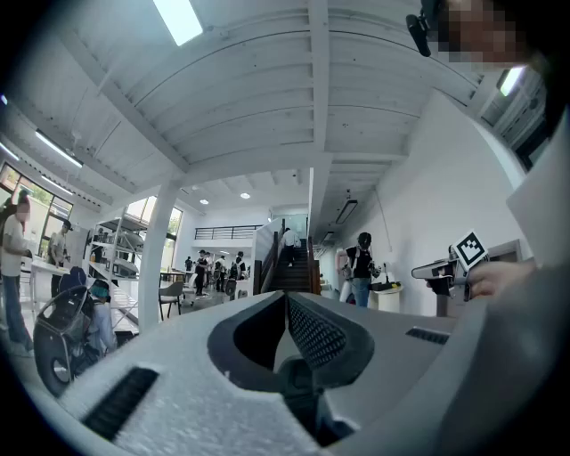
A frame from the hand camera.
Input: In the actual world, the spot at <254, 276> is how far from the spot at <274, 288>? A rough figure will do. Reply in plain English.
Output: A string stretched from the spot at <254, 276> to the spot at <274, 288> would measure 3 ft.
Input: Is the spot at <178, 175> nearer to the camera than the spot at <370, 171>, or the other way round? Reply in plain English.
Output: Of the spot at <370, 171> and the spot at <178, 175>, the one in front from the camera's view is the spot at <178, 175>.
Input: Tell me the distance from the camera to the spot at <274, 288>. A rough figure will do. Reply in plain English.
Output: Along the camera's viewing axis, the spot at <274, 288> is 12 ft out.
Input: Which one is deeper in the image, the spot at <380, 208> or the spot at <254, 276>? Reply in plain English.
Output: Depth comparison of the spot at <254, 276> and the spot at <380, 208>: the farther is the spot at <254, 276>.
